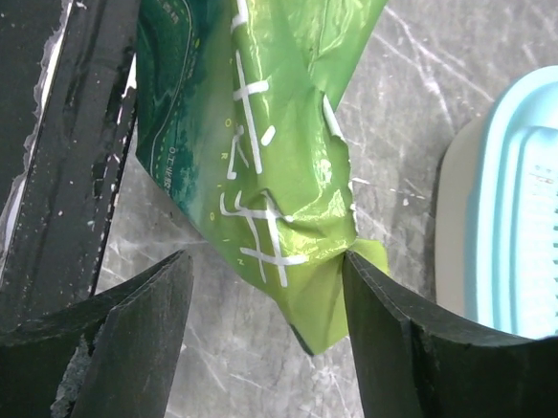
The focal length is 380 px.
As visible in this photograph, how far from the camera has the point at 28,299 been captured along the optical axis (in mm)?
274

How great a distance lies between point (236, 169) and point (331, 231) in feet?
0.15

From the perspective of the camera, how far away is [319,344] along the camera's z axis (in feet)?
0.50

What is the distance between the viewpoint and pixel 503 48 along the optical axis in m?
0.40

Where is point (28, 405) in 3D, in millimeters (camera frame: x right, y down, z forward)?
(-39, 31, 58)

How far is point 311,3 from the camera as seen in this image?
0.17m

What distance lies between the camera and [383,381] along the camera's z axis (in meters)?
0.09

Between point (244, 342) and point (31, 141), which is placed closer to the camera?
point (31, 141)

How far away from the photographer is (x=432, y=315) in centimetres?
8.5

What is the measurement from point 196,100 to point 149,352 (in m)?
0.12

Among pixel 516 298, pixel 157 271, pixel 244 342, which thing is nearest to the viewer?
pixel 157 271

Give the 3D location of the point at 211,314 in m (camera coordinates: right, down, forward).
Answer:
(-0.057, 0.088, 0.313)

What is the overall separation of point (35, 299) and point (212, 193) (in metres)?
0.20

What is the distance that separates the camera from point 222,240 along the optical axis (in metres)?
0.17

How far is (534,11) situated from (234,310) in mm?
453

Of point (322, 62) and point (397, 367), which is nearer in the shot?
point (397, 367)

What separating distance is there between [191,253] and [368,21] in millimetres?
214

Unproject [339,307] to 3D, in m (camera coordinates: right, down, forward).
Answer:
(0.025, 0.041, 0.157)

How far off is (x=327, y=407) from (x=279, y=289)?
24.9cm

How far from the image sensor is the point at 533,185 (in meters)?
0.28

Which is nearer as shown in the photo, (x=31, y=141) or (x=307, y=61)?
(x=307, y=61)

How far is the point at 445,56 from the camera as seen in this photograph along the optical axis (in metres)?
0.38

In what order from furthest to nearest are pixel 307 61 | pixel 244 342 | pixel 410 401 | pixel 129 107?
1. pixel 244 342
2. pixel 129 107
3. pixel 307 61
4. pixel 410 401
